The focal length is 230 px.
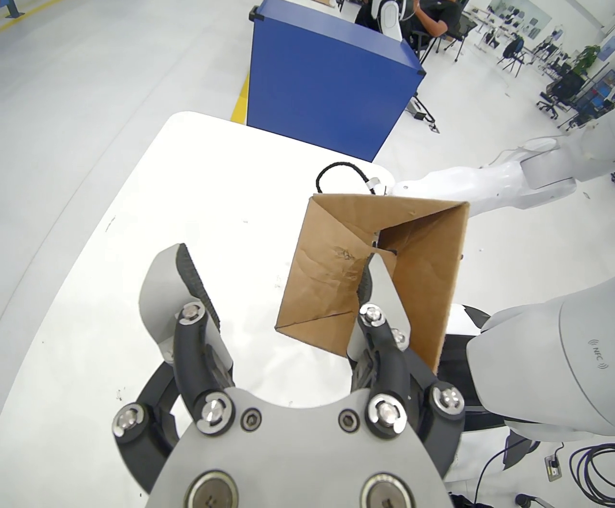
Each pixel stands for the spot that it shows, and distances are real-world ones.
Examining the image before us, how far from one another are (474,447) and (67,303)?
106.3 centimetres

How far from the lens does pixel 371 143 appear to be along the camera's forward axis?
1.045 m

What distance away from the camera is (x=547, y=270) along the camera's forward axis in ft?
5.907

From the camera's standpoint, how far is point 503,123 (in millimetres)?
3170

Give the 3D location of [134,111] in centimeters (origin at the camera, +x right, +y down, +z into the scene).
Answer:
(-109.4, -98.3, 144.4)

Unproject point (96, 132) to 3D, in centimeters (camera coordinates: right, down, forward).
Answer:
(-122.1, -77.1, 129.3)

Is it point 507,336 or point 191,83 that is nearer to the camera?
point 507,336

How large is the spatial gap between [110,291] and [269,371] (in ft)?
0.868

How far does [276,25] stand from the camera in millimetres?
699

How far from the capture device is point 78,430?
0.247m

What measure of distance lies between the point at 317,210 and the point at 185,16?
11.896 feet

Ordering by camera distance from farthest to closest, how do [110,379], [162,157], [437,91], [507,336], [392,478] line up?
[437,91] > [162,157] > [507,336] > [110,379] > [392,478]

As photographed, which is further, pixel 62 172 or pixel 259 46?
pixel 62 172

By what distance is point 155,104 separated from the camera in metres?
1.524

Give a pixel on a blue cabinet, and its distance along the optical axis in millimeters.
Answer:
(326, 82), 838 millimeters

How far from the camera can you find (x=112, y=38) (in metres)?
1.797

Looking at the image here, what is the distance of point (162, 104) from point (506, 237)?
112.47 inches

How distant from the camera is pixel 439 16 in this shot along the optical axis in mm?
2083
